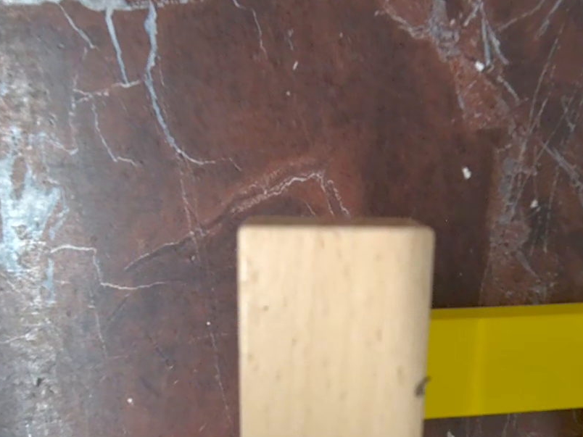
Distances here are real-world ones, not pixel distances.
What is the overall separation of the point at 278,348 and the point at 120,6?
0.372ft

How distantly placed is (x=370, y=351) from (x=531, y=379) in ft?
0.33

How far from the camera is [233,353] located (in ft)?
0.51

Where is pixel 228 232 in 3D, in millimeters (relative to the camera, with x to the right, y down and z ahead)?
(-19, 5, 152)

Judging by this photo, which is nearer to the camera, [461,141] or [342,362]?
[342,362]

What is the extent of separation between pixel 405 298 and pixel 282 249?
0.064 ft

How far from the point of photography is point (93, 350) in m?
0.15

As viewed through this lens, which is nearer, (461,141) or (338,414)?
(338,414)

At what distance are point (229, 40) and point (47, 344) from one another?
0.10 meters

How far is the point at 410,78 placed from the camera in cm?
15.3

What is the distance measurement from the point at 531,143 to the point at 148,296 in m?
0.13

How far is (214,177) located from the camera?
151mm

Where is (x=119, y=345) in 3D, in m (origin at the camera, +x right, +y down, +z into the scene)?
(-0.053, 0.037, 0.153)

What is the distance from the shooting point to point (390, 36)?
0.498ft

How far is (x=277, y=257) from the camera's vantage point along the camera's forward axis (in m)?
0.07

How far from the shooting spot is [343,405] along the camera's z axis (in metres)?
0.07

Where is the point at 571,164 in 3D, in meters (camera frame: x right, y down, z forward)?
(0.093, -0.016, 0.158)

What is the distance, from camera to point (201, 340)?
0.15 metres

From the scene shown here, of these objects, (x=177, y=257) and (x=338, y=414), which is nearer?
(x=338, y=414)

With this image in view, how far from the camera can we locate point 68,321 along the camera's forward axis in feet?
0.50

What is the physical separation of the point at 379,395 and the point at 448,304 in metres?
0.09
